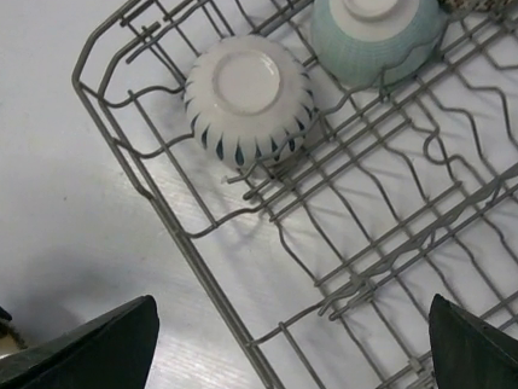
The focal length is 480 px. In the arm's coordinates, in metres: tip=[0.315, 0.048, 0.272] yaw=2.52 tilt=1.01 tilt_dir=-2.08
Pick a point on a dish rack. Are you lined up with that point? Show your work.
Dish rack: pixel (465, 183)
Going straight down, the gripper lands at: (358, 308)
Error right in the image ≈ 0.090 m
Error up in the image ≈ 0.104 m
Image right, in the arm's axes = (cos(yaw), sin(yaw)) = (cos(2.52), sin(2.52)) = (-0.813, 0.582)
Image up, in the arm's axes = (-sin(yaw), cos(yaw)) = (-0.582, -0.813)
Move = error right * image right + error up * image up = 0.090 * (-0.813, 0.582) + 0.104 * (-0.582, -0.813) = (-0.134, -0.032) m
New position = tip + move = (0.315, 0.048) + (-0.134, -0.032) = (0.181, 0.016) m
Distance to move = sqrt((-0.134)^2 + (-0.032)^2) = 0.138 m
Lined up (within 0.02 m)? 0.138 >= 0.02, so no
